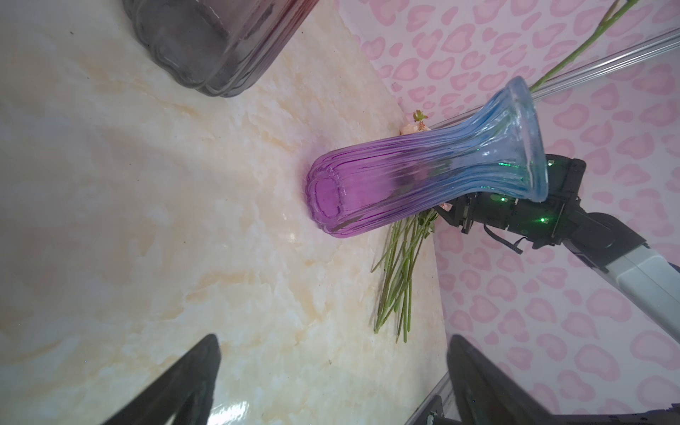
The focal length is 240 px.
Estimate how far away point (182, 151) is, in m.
0.18
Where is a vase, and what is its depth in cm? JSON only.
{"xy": [376, 182], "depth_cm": 24.8}
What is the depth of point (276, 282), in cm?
23.5
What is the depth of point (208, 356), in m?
0.09
